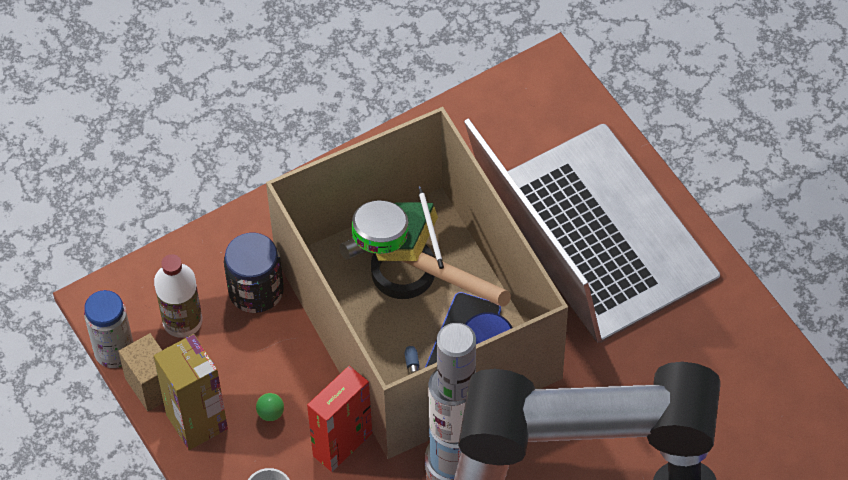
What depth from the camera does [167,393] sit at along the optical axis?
3630 millimetres

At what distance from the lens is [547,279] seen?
3604 millimetres

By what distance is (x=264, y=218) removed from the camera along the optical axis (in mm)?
3926

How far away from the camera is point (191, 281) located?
146.34 inches

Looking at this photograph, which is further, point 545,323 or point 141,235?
point 141,235

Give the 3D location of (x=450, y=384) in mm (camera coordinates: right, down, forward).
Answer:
(36, 198, 3365)

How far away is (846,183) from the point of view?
4.84 meters

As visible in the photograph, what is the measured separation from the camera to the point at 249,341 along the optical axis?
380.8cm

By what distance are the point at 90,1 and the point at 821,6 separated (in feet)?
4.97

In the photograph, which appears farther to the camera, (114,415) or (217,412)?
(114,415)

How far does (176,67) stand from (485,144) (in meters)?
1.42

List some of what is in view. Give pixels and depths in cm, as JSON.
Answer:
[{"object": "ball", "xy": [270, 407], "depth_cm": 370.2}, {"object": "jar", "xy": [107, 327], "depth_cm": 368.0}]

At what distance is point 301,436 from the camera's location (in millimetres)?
3720

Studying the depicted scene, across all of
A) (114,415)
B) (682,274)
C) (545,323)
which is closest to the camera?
(545,323)

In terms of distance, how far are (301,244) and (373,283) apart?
24.6 centimetres

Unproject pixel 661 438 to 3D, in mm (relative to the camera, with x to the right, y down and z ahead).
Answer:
(293, 245, 3026)

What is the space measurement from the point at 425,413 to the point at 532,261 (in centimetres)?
27.5

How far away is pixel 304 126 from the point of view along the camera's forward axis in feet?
16.16
